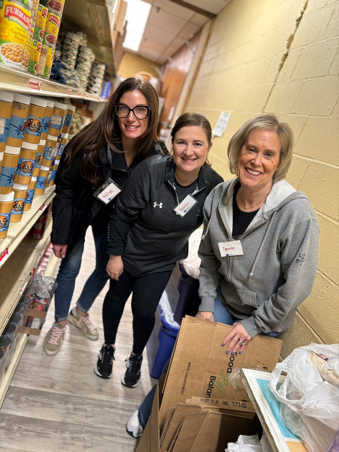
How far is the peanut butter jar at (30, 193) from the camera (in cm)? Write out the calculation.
Endpoints: (33, 176), (26, 210)
Real size ≈ 15.5 cm
Apparent size = √((33 - 26)² + (210 - 176)²) = 35 px
Focal length ≈ 320 px
Distance = focal length × real size / apparent size = 320 × 15.5 / 35 = 141.7 cm
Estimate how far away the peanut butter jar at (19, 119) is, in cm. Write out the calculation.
Endpoints: (22, 93), (14, 146)
Real size ≈ 17.8 cm
Apparent size = √((22 - 14)² + (146 - 93)²) = 54 px
Distance = focal length × real size / apparent size = 320 × 17.8 / 54 = 105.5 cm
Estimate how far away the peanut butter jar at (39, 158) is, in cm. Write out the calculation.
Endpoints: (42, 139), (35, 176)
Real size ≈ 17.4 cm
Apparent size = √((42 - 35)² + (176 - 139)²) = 38 px
Distance = focal length × real size / apparent size = 320 × 17.4 / 38 = 146.5 cm
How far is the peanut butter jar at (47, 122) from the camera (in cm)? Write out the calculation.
Endpoints: (51, 100), (43, 139)
Real size ≈ 18.6 cm
Apparent size = √((51 - 43)² + (139 - 100)²) = 40 px
Distance = focal length × real size / apparent size = 320 × 18.6 / 40 = 148.8 cm
